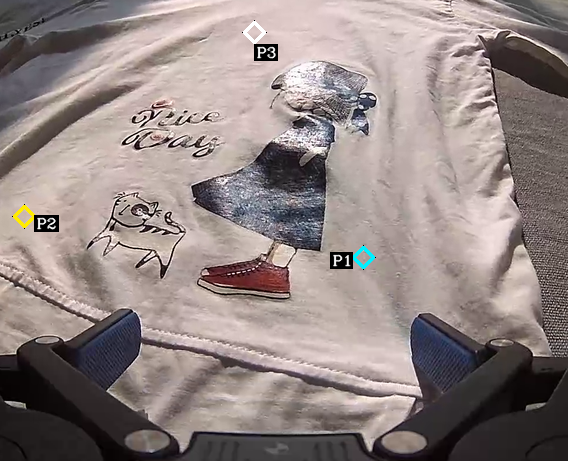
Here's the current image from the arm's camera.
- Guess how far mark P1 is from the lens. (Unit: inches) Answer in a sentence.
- It's roughly 7.3 in from the lens.
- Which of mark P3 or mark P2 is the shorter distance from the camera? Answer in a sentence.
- That's mark P2.
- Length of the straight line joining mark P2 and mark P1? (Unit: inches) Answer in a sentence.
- They're about 7.5 in apart.
